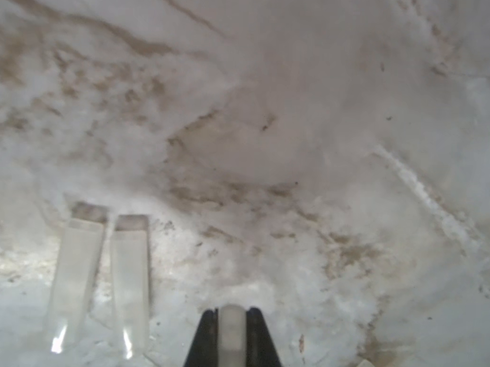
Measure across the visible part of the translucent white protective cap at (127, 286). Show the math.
Physical size ≈ 1.3 cm
Edges: (112, 287), (148, 286)
Size in pixels = sqrt((148 - 112)^2 + (287 - 286)^2) = 36 px
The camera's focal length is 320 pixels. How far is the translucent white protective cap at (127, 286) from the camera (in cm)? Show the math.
Depth = focal length * physical size / size in pixels = 320 * 1.3 / 36 = 11.6 cm
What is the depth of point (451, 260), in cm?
13.3
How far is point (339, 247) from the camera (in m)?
0.12
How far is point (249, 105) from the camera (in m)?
0.10
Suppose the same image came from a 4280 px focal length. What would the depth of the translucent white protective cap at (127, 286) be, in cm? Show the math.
Depth = focal length * physical size / size in pixels = 4280 * 1.3 / 36 = 154.6 cm
